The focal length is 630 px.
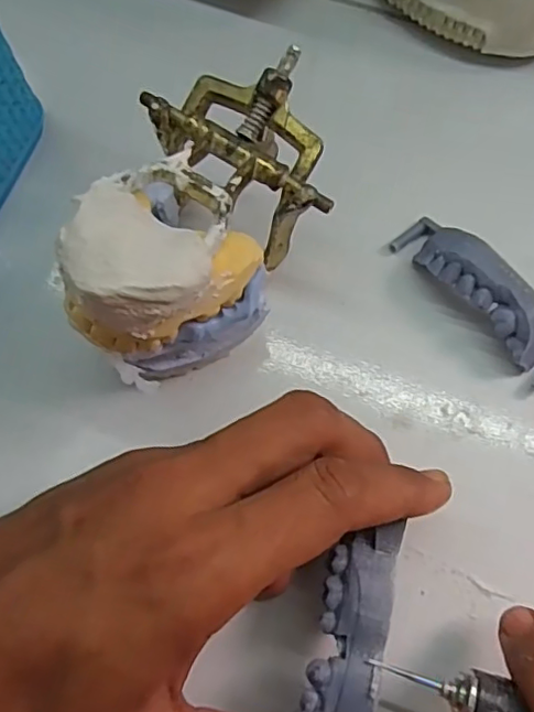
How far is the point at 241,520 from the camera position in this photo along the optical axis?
17.2 cm

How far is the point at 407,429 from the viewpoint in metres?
0.245

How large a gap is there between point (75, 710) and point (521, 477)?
0.168m

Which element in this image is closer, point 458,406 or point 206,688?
point 206,688

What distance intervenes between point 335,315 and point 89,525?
0.129 meters

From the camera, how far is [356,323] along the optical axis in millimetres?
258

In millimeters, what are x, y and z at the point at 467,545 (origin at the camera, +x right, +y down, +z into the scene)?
(73, 69, 233)

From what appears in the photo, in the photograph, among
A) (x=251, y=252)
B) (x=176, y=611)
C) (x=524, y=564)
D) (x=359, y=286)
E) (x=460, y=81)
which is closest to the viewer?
(x=176, y=611)

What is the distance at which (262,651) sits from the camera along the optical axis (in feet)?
0.732

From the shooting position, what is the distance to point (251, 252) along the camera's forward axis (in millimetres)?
207

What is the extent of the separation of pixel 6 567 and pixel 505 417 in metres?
0.182

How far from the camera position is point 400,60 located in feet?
0.971

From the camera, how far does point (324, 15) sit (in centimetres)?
30.2

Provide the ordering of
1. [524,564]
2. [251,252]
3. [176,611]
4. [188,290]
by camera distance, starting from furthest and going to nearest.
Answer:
[524,564]
[251,252]
[188,290]
[176,611]

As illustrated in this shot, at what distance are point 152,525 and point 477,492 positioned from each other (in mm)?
129

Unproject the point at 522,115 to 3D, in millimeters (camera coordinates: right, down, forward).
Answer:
(115, -109, 282)

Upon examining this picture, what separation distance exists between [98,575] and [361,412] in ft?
0.392

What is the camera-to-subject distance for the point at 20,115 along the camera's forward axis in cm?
25.7

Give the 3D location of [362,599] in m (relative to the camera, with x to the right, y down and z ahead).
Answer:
(0.030, 0.076, 0.201)

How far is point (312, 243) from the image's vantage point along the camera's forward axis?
26.5 centimetres

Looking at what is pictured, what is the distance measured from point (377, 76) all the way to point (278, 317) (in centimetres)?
13.2

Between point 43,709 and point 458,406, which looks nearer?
point 43,709

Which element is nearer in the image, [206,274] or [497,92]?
[206,274]
